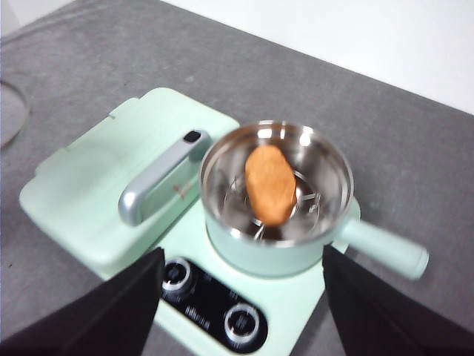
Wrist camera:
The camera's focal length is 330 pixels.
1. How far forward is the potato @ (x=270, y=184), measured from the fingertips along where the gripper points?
Approximately 20.8cm.
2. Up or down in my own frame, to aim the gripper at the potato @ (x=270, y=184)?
It's down.
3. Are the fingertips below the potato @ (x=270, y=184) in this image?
Yes.
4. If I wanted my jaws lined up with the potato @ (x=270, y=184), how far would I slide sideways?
Looks like 2.8cm to the right.
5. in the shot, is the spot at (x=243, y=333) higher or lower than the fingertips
In the shot, the spot at (x=243, y=333) appears lower than the fingertips.
